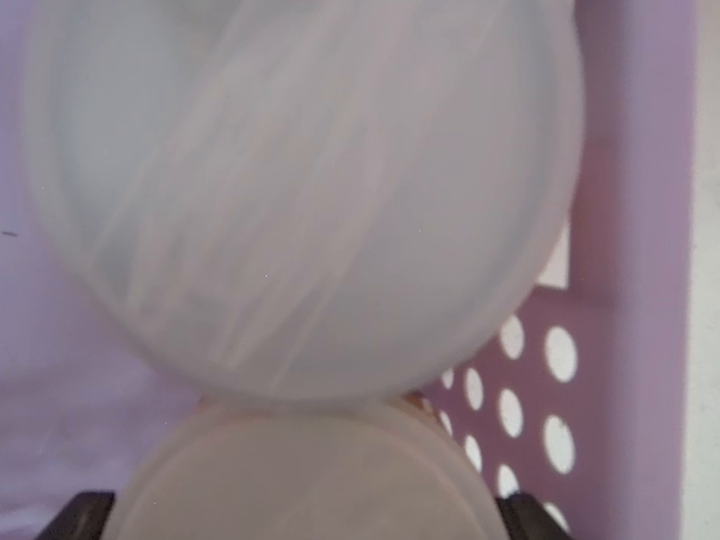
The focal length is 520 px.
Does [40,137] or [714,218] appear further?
[714,218]

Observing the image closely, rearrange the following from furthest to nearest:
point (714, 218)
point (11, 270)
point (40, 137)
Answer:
point (714, 218) > point (11, 270) > point (40, 137)

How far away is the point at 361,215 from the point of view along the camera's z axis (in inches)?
2.71

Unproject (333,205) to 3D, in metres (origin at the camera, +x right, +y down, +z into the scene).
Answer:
(-0.004, -0.008, 0.068)

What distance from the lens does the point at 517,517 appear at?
0.093m

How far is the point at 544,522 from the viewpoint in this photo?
3.52 inches

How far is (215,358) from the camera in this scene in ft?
0.222

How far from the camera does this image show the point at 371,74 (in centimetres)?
6.7

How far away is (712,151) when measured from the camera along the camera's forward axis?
0.181 meters

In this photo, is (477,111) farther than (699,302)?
No

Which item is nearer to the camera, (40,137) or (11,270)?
(40,137)

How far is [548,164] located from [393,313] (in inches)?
1.12

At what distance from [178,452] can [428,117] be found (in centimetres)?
5.5

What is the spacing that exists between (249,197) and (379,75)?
2.3 centimetres

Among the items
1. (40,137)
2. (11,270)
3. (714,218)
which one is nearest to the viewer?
(40,137)

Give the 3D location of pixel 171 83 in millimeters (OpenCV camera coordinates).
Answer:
(-24, -22, 63)

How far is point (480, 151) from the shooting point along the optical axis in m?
0.071

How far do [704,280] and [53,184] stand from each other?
196mm

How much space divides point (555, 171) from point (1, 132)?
143 mm

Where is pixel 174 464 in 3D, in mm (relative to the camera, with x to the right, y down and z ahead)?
(-26, 25, 72)

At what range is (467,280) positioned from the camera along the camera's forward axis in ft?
0.237

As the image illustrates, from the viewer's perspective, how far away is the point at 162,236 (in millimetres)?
65

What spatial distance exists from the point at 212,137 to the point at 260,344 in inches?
1.02
